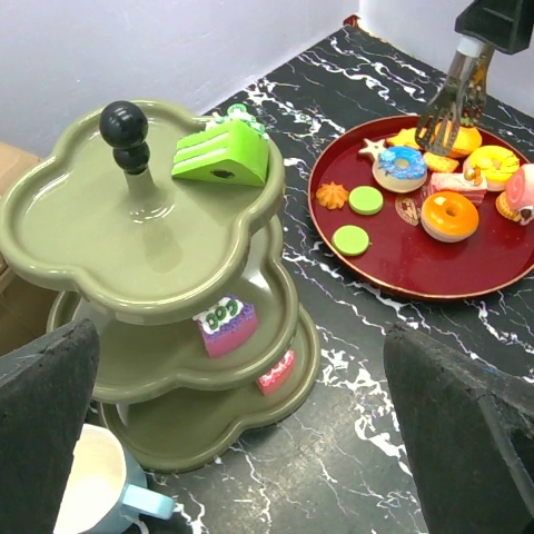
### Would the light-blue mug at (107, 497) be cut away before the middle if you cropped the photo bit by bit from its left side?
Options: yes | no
yes

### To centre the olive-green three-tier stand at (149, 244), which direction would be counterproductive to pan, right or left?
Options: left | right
right

